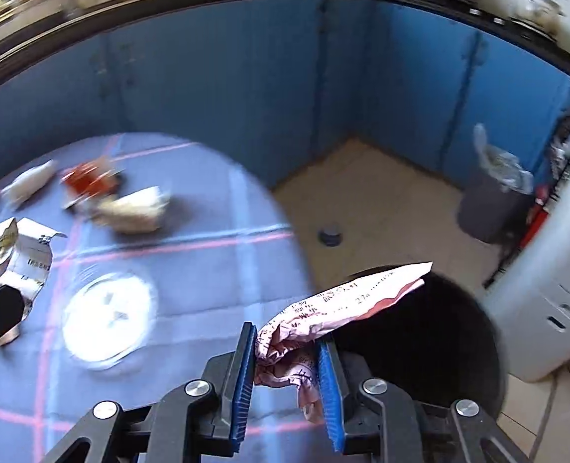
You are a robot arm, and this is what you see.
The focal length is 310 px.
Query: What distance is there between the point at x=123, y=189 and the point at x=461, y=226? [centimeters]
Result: about 121cm
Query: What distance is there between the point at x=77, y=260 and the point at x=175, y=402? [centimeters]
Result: about 23cm
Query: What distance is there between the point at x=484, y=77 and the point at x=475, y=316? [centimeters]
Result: about 107cm
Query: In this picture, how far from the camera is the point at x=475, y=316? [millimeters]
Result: about 281mm
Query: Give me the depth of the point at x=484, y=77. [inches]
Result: about 35in
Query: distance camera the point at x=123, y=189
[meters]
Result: about 0.30m
